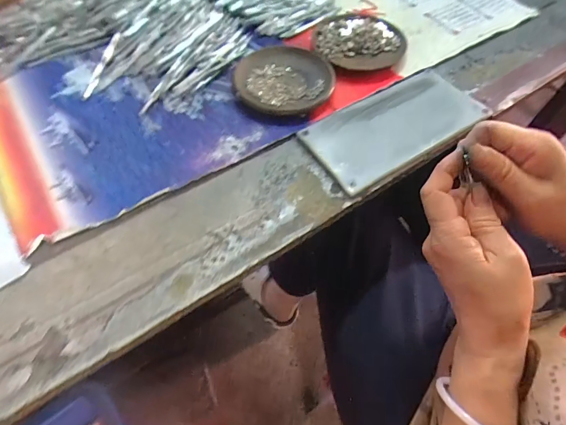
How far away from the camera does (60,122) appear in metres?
0.399

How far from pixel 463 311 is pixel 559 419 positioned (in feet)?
0.244

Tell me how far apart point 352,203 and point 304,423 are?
678mm

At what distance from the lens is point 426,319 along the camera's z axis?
392mm

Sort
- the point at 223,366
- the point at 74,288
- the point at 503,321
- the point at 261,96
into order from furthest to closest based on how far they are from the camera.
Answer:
the point at 223,366 > the point at 261,96 > the point at 74,288 > the point at 503,321

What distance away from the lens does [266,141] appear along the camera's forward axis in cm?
39.2

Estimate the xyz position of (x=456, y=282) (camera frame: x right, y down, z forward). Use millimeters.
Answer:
(120, 48, 252)

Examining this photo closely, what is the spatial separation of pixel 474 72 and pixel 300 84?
0.725ft

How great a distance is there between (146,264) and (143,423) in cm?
63.2

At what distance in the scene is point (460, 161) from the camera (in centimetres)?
27.3

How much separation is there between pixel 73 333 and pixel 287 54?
0.380 metres

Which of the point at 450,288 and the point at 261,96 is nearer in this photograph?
the point at 450,288

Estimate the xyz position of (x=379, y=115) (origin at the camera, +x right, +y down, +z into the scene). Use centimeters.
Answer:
(10.6, -10.7, 40.3)

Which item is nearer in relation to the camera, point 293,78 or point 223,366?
point 293,78

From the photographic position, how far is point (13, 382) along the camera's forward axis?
0.262m

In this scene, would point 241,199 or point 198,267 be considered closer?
point 198,267

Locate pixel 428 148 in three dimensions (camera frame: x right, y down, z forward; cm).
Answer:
(14.8, -6.5, 37.2)

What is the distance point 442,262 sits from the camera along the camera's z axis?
257mm

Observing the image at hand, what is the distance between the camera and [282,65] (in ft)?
1.464

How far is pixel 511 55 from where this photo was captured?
0.473 meters

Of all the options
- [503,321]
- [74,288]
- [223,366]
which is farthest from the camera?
[223,366]

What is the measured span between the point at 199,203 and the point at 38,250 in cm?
14.0

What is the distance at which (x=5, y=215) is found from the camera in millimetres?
331
